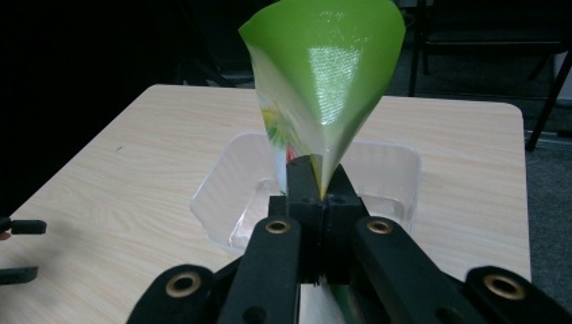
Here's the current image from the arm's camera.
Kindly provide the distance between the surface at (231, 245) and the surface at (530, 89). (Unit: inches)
56.1
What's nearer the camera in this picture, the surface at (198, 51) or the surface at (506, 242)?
surface at (506, 242)
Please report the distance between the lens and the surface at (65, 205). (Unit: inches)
21.4
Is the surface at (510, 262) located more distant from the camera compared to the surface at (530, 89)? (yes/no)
no
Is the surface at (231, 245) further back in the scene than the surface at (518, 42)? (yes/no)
no
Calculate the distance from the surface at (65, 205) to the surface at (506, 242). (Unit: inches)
27.0
